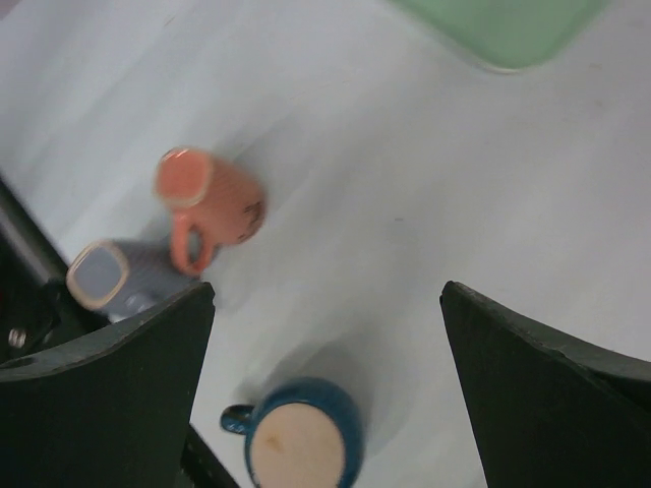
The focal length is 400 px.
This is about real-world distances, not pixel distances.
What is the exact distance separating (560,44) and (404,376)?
0.308 m

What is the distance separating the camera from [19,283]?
1.224 ft

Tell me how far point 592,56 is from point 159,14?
42.0 centimetres

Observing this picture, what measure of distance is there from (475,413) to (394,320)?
0.662 ft

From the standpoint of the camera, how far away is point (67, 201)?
39.2 centimetres

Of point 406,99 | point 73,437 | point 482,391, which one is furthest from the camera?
point 406,99

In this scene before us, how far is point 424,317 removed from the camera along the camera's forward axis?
1.034 ft

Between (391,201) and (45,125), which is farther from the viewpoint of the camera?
(45,125)

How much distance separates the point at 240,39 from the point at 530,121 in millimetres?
284

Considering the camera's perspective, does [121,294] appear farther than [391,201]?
No

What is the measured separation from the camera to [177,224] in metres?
0.288

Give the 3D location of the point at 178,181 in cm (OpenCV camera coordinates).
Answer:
(-10.5, -4.5, 27.5)

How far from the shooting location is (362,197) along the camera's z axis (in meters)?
0.342

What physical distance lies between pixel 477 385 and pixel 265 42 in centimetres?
37.9

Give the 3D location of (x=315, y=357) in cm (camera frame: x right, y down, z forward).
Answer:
(-1.2, 9.0, 32.4)

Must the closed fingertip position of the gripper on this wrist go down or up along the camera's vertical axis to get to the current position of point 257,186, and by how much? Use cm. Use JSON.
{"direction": "up", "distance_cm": 6.9}

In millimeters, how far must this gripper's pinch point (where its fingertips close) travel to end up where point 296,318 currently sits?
190

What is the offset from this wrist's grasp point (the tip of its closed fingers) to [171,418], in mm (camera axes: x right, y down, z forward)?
(-43, 31, -39)

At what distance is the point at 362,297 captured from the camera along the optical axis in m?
0.326

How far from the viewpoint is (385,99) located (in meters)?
0.355

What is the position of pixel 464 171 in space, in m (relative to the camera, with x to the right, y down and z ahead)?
(0.112, -0.063, 0.332)

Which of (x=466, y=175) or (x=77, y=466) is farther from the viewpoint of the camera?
(x=466, y=175)

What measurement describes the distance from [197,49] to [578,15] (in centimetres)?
35.3

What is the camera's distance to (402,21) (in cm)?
36.7

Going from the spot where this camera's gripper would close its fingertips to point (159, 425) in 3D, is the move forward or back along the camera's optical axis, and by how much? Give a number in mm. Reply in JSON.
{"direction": "back", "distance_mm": 46}

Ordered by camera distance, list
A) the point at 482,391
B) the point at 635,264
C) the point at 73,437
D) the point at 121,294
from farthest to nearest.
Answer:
the point at 635,264, the point at 121,294, the point at 482,391, the point at 73,437

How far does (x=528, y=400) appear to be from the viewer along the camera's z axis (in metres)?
0.085
